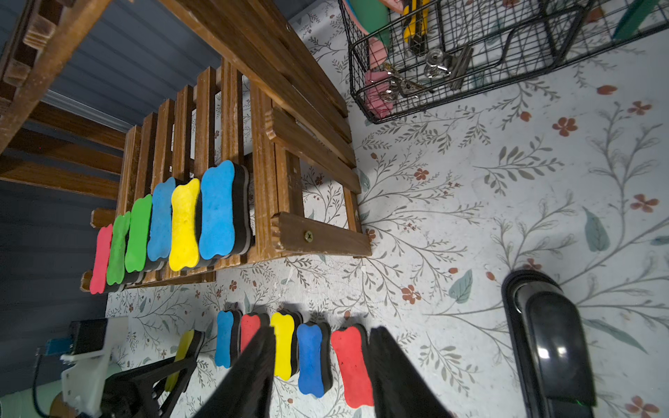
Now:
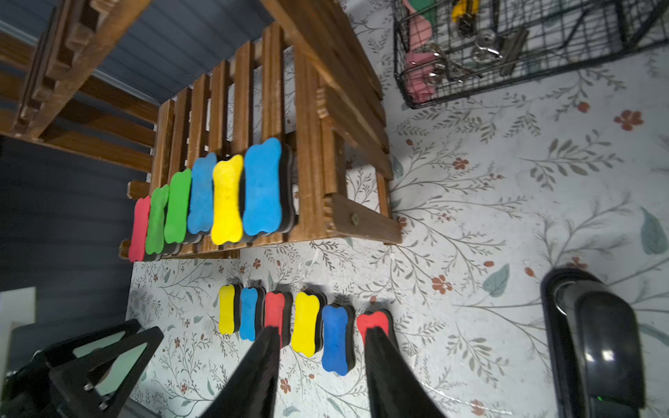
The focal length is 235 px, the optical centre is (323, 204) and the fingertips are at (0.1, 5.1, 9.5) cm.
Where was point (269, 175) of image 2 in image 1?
[224, 197]
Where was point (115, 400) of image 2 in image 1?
out of view
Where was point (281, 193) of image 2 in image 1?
[234, 215]
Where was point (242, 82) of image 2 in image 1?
[203, 107]
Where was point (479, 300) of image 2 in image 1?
[446, 308]
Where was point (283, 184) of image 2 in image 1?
[238, 205]
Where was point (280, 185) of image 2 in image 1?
[234, 206]
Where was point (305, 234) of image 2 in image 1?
[261, 255]
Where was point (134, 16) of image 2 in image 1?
[70, 51]
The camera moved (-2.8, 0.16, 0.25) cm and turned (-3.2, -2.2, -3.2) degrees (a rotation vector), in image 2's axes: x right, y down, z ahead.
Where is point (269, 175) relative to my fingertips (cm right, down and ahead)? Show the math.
Match in image 1: (224, 197)
Lens distortion: small
Without the rotation = (224, 197) rotated by (3.2, 2.2, 3.2) degrees = (235, 179)
Shift in x = 235 - 269 = -34 px
Pixels from centre = 235 - 323 = -88 px
Depth = (focal length * move right - pixels from centre * move ahead) / shift = (235 * (-2.8) - (-88) * 0.25) / (-34) = (-658 - (-22)) / (-34) = -636 / (-34) = 18.7 cm
Right of the camera = (x - centre x) * depth / focal length = (269 - 323) * 18.7 / 235 = -4.3 cm
Down from the camera = (y - centre y) * depth / focal length = (175 - 204) * 18.7 / 235 = -2.3 cm
From the fingertips = (right, down, depth) - fingertips = (-4.3, -2.3, 18.7) - (0.1, 5.1, 9.5) = (-4.4, -7.4, 9.2) cm
Between the fingers? no
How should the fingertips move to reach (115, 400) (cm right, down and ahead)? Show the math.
Match in image 1: out of view, so can't triangulate
Depth by eye: about 21.0 cm
Right of the camera: about -18.6 cm
Down from the camera: about 16.4 cm
From the fingertips = (right, down, depth) - fingertips = (-18.6, 16.4, 21.0) - (0.1, 5.1, 9.5) = (-18.7, 11.3, 11.5) cm
Between the fingers? no
